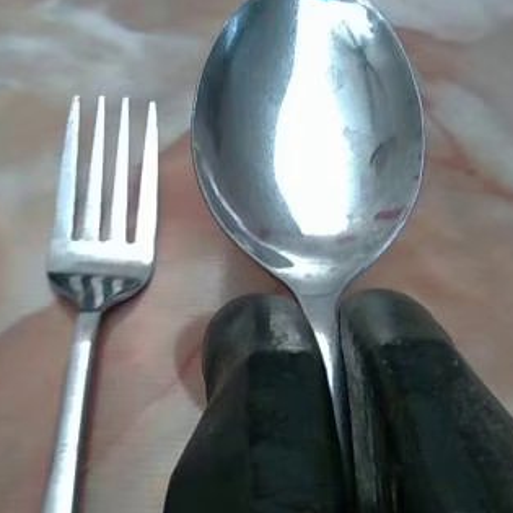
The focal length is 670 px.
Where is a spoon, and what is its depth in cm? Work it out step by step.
Location: (308, 122)
Opposite edges: (206, 198), (391, 242)
Size in pixels = sqrt((391 - 206)**2 + (242 - 198)**2) = 190 px
Real size ~ 3.5 cm
Distance from the camera = focal length * real size / size in pixels = 670 * 3.5 / 190 = 12.3 cm
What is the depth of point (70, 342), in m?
0.134
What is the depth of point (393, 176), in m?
0.123
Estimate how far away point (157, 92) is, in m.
0.185
